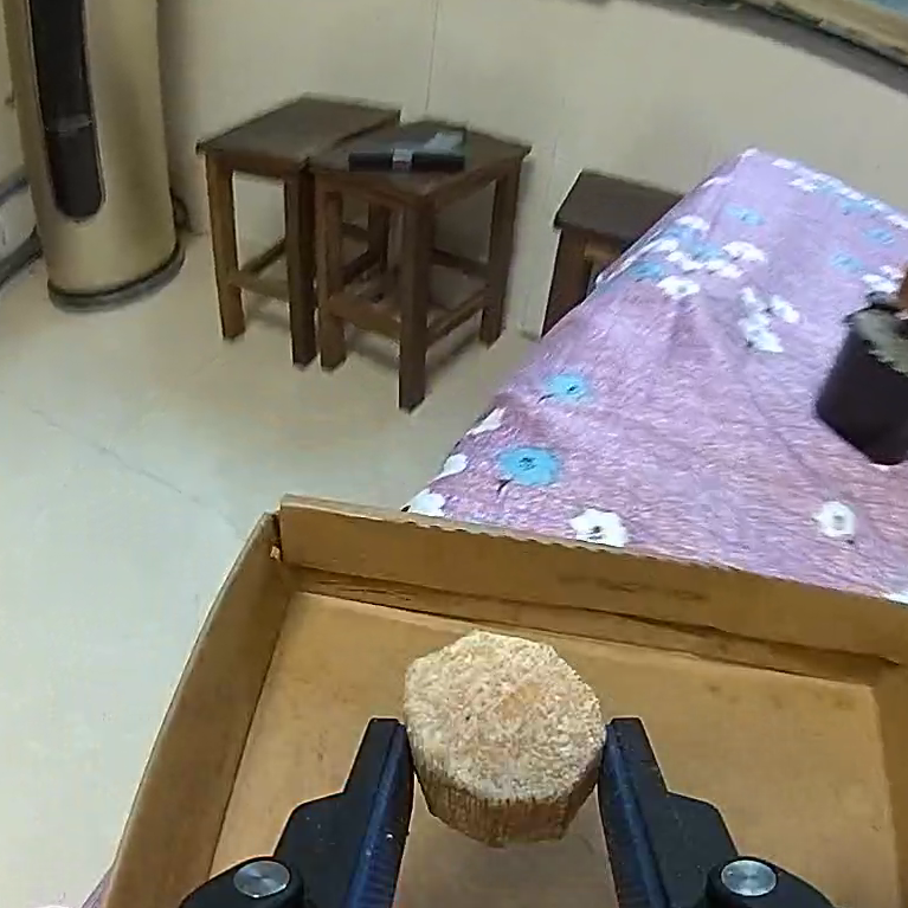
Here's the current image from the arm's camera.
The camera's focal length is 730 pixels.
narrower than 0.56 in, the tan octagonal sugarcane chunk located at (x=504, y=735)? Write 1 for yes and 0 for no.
0
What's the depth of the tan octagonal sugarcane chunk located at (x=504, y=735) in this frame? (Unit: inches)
4.3 in.
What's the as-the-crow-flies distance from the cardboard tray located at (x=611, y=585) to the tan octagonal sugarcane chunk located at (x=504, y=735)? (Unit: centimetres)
9.9 cm.
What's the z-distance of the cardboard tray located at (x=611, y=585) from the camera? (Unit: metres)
0.201 m.
